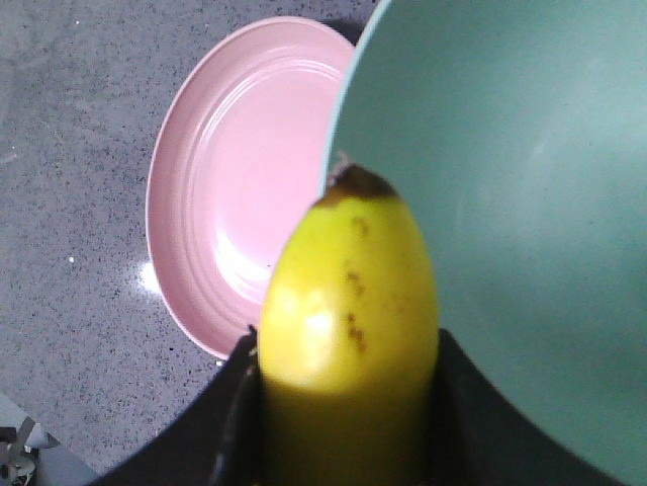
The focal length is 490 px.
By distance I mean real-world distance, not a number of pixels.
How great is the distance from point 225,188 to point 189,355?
12.0 centimetres

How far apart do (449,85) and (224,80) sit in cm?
18.8

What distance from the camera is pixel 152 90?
417mm

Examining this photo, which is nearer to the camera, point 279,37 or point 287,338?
point 287,338

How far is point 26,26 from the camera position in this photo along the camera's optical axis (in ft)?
2.00

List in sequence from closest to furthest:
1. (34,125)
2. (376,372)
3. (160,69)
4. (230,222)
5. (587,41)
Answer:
(376,372)
(587,41)
(230,222)
(160,69)
(34,125)

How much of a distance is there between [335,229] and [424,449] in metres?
0.04

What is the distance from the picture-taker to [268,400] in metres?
0.09

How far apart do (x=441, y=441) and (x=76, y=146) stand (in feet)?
1.66

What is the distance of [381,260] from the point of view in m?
0.09

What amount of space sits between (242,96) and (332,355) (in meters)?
0.28

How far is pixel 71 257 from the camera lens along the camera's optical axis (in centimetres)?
46.9

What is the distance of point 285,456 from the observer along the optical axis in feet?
0.29

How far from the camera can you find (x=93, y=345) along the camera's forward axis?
0.43m

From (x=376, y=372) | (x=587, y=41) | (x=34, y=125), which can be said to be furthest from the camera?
(x=34, y=125)

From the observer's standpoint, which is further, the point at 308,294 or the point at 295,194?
the point at 295,194

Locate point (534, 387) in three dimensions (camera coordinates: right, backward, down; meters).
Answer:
(0.073, -0.175, 0.054)

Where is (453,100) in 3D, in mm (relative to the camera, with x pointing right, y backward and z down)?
(48, -190, -50)

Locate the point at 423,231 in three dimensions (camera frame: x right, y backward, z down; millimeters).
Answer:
(38, -195, 0)

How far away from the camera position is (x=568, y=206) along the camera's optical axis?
0.19 m

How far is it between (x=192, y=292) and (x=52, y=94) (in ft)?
1.13

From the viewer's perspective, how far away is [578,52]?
0.18m

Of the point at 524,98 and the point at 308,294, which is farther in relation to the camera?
the point at 524,98
